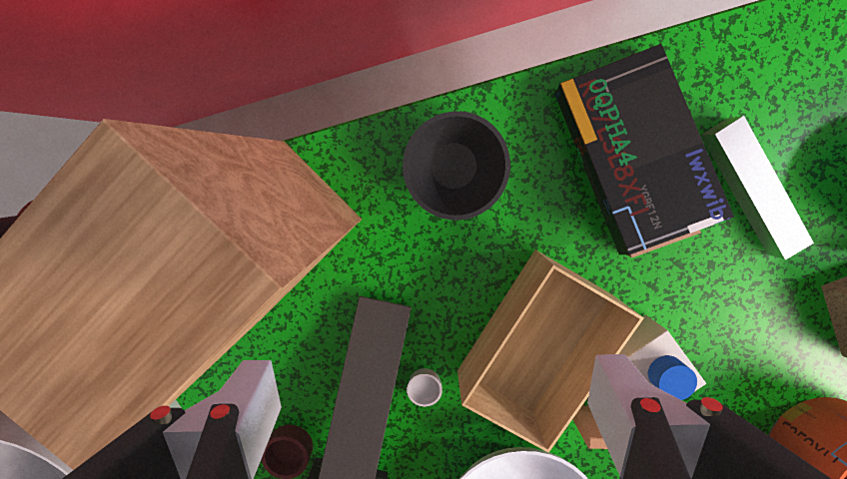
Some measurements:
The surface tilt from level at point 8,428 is 89°.
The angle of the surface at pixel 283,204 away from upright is 0°.
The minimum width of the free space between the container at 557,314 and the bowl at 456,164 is 6.1 cm.
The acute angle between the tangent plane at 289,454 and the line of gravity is 90°.
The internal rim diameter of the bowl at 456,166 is 7.6 cm.
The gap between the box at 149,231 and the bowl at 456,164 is 5.1 cm.
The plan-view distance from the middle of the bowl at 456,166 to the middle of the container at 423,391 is 20.2 cm.
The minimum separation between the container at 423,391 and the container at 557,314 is 1.7 cm.
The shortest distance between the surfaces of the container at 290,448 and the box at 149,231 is 11.0 cm.
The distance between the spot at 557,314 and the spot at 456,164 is 16.3 cm.
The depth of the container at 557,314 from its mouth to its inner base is 5.8 cm.
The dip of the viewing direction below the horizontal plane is 80°.
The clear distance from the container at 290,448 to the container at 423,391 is 10.7 cm.
